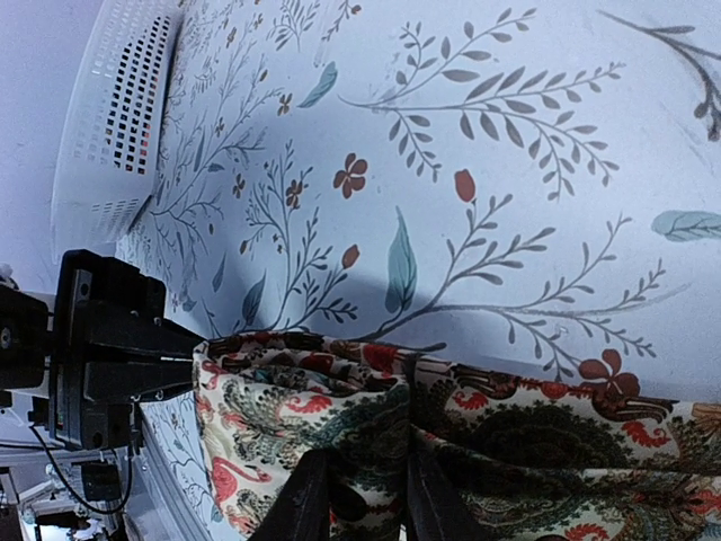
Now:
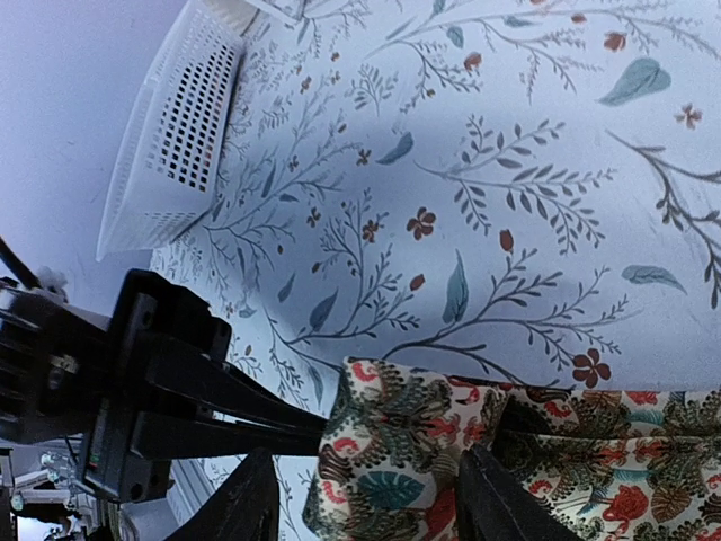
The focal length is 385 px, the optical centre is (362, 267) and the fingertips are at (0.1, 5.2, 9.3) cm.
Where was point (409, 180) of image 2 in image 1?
[334, 122]
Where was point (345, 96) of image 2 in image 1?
[267, 38]
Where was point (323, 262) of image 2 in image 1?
[250, 239]
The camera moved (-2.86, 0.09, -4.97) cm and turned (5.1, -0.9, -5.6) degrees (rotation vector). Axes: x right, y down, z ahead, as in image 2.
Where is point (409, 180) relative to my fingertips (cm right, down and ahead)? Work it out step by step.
Match in image 1: (334, 122)
Lens distortion: small
Without the rotation = (334, 122) rotated by (-5.1, 0.9, 5.6) degrees = (353, 158)
Shift in x = 353 - 409 = -56 px
Pixels from centre = 353 - 362 = -9 px
Depth = (focal length * move right - pixels from centre * move ahead) / shift = (385 * (-2.86) - (-9) * (-4.97)) / (-56) = (-1101.1 - 44.73) / (-56) = -1145.83 / (-56) = 20.5 cm
Right of the camera = (x - centre x) * depth / focal length = (409 - 362) * 20.5 / 385 = 2.5 cm
Down from the camera = (y - centre y) * depth / focal length = (180 - 267) * 20.5 / 385 = -4.6 cm
Offset = (right, down, depth) - fingertips = (2.5, -4.6, 20.5) - (0.1, 5.2, 9.3) = (2.4, -9.8, 11.2) cm
Between the fingers? no
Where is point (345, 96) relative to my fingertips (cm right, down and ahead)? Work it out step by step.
Match in image 1: (267, 38)
Lens distortion: too large to triangulate
Depth by eye ~ 25.8 cm
Right of the camera ~ -1.3 cm
Down from the camera ~ -12.3 cm
Offset = (right, down, depth) - fingertips = (-1.3, -12.3, 25.8) - (0.1, 5.2, 9.3) = (-1.4, -17.5, 16.5) cm
Between the fingers? no
